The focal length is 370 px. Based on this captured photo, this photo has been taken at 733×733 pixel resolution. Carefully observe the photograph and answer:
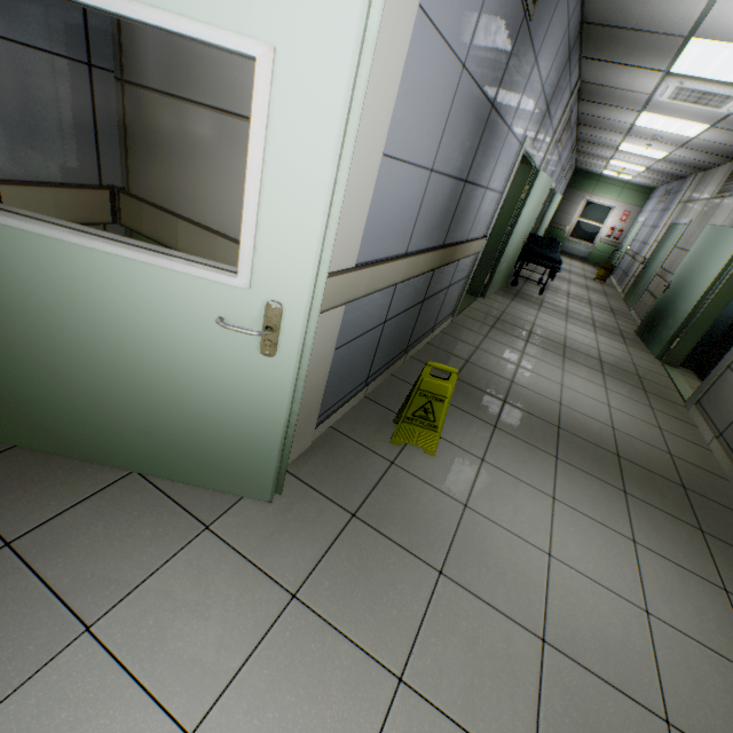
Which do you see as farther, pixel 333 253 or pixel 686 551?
pixel 686 551

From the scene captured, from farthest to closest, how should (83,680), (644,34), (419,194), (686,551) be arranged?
1. (644,34)
2. (686,551)
3. (419,194)
4. (83,680)

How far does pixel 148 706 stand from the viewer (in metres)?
1.14

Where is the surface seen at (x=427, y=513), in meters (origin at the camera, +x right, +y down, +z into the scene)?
(0.34, 0.83, 2.06)

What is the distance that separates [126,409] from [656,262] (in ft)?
36.5

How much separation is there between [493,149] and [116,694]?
387 cm

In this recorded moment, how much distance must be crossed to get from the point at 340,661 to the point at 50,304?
67.4 inches

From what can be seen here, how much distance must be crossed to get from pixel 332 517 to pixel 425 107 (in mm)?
2045

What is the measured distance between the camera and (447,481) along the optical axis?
2318 mm

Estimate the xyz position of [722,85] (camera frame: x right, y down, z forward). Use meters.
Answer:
(4.01, -3.17, 4.13)

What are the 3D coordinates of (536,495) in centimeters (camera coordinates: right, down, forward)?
(112, 85, 242)

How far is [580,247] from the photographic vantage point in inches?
630

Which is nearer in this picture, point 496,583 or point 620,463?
point 496,583

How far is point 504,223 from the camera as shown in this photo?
5715 millimetres

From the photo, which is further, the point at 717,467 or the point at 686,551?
the point at 717,467

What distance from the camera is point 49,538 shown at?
4.80 ft

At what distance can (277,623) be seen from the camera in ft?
4.65

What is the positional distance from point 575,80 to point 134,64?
6.04 m

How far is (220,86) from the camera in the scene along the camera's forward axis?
56.9 inches

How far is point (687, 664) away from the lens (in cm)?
170

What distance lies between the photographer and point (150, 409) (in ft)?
5.19

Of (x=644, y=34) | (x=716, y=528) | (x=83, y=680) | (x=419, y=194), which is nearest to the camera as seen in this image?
(x=83, y=680)

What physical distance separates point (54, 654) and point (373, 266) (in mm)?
1909
